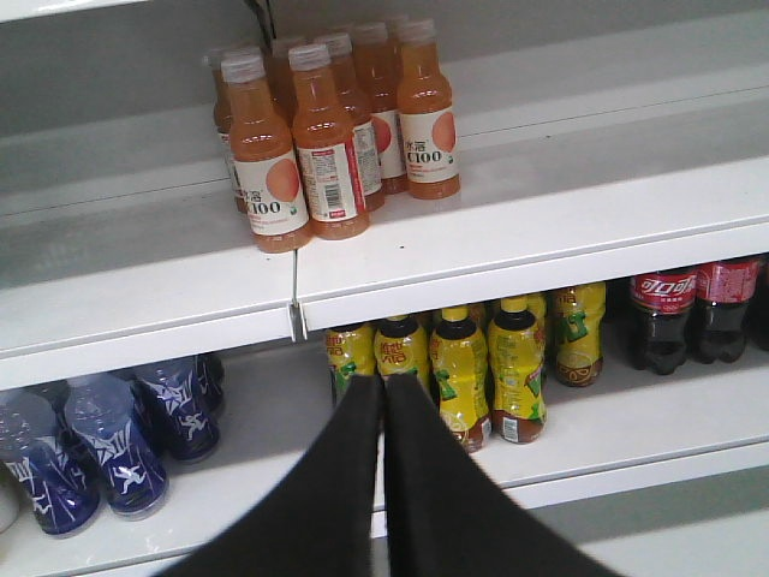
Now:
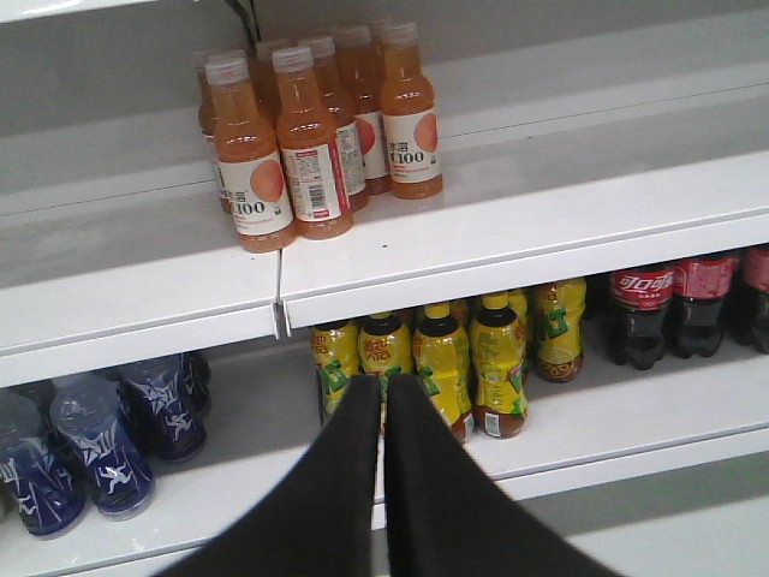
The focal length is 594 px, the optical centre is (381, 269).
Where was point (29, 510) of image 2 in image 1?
[43, 509]
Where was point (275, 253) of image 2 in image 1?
[291, 253]
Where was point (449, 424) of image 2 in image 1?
[464, 429]
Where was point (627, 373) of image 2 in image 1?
[648, 378]
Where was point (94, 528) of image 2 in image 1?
[108, 528]
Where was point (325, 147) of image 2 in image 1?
[341, 146]
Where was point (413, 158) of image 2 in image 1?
[431, 157]
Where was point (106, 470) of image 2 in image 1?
[120, 470]
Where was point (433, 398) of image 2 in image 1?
[449, 402]
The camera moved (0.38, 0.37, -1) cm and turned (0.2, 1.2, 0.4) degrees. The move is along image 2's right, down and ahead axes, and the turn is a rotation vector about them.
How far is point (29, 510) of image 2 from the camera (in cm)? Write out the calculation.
In image 1: (43, 509)
Lens distortion: small
Corrected for the turn = (43, 509) rotated by (-0.2, -1.2, -0.4) degrees = (28, 517)
Shift in y = 517 - 510 = 7 px, too small to triangulate
Depth by eye ~ 70.1 cm
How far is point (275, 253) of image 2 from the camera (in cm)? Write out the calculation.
In image 1: (291, 253)
Lens distortion: small
Corrected for the turn = (291, 253) rotated by (-0.2, -1.2, -0.4) degrees = (278, 256)
Shift in x = 278 - 275 = 3 px, too small to triangulate
Depth by eye ~ 65.0 cm
